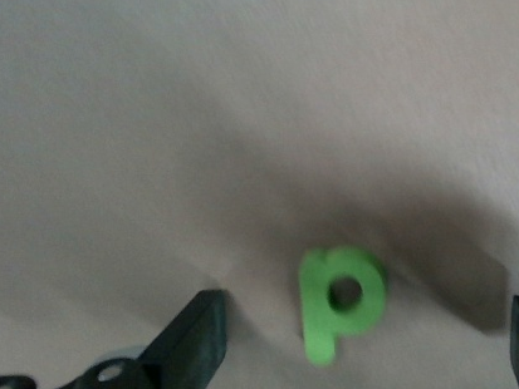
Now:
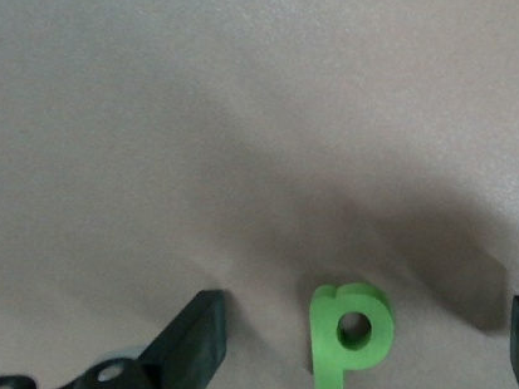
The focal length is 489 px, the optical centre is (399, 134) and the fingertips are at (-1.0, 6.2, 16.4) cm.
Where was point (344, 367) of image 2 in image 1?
[336, 332]
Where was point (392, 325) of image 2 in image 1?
[383, 291]
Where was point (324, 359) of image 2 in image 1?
[315, 324]
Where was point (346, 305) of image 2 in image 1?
[336, 268]
